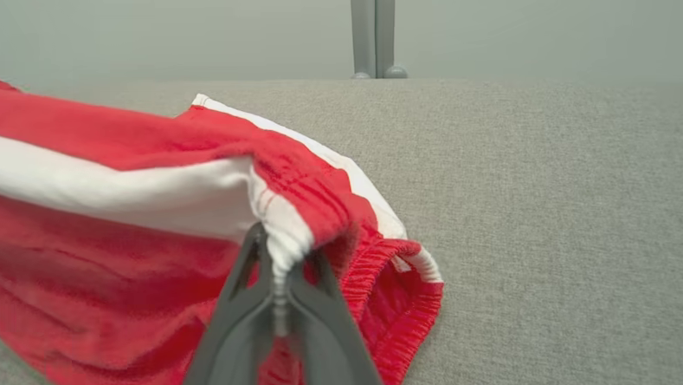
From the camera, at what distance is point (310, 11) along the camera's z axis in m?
0.693

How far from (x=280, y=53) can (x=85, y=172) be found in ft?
2.245

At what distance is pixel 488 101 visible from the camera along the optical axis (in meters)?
0.370

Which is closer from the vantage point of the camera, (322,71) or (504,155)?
(504,155)

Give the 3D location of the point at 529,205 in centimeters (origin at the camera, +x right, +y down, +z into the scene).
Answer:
(10.4, 0.7, 25.9)

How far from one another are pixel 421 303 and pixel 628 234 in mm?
118

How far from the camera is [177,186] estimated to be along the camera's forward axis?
3.77 inches

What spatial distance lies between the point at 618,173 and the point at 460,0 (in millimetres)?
470

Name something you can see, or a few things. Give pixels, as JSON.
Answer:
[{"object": "elastic waistband", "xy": [278, 251]}]

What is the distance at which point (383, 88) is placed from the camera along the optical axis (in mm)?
410

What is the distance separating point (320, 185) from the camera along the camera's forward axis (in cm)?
9.1

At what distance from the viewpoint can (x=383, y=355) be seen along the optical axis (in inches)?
7.25

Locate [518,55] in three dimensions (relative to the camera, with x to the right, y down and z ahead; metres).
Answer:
(0.264, -0.208, 0.699)

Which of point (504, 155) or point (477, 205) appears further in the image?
point (504, 155)

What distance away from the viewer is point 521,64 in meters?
0.706

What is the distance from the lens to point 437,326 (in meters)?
0.202

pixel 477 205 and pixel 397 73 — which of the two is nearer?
pixel 477 205

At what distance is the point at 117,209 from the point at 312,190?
53 millimetres
